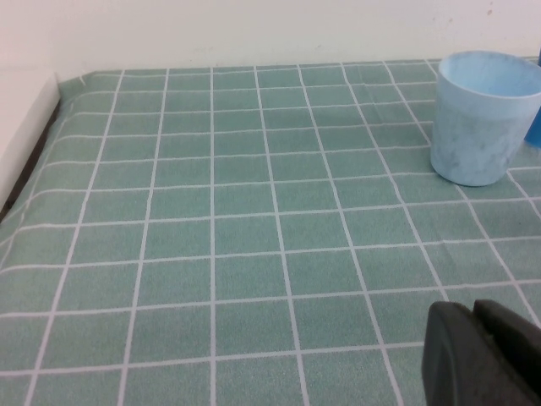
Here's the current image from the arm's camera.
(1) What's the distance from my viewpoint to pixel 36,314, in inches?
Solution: 12.4 in.
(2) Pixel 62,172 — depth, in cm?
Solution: 43.0 cm.
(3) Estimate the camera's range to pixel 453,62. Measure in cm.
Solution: 40.3 cm.
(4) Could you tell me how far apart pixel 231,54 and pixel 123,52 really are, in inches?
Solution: 4.7 in.
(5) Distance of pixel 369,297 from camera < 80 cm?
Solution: Yes.
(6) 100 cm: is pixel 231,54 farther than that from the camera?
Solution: No.
